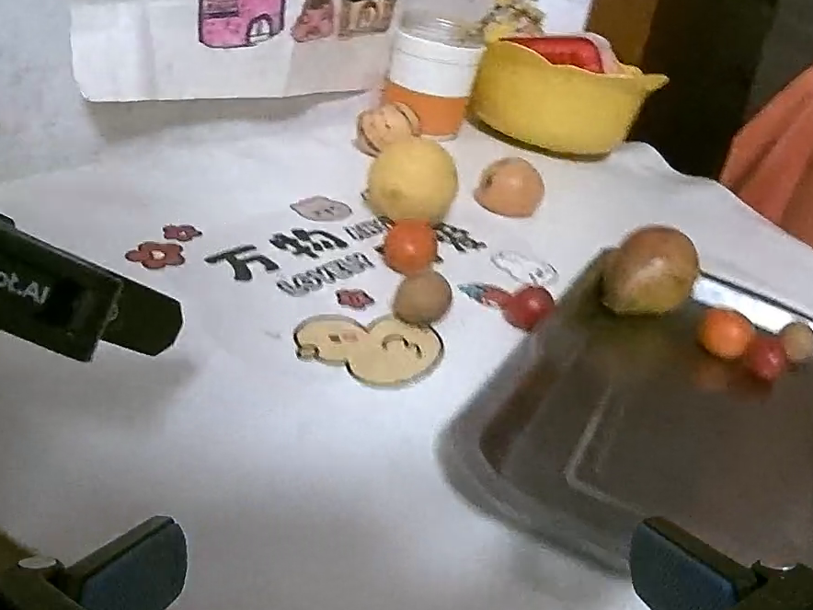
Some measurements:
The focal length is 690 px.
Vertical direction in the photo, the steel tray at pixel x=676, y=459 to the brown avocado: up.
Taking the brown avocado as reference, the lemon appears on the left side in the photo.
In this photo, the way the cherry tomato at pixel x=532, y=305 must go, left or right, to reach the steel tray at pixel x=676, y=459 is right.
Which way the brown kiwi-like fruit at pixel x=422, y=297 moves to reach the steel tray at pixel x=676, y=459, left or right in the image: right.
Vertical direction of the cherry tomato at pixel x=532, y=305 from the lemon in the frame: down
